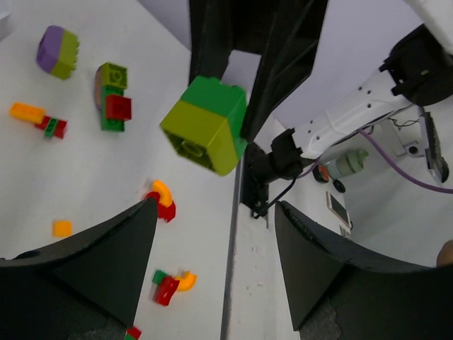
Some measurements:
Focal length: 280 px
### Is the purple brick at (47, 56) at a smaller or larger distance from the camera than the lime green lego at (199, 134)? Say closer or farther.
farther

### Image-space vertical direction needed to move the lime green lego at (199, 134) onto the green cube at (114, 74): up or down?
up

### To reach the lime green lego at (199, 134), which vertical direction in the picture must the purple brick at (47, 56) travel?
down

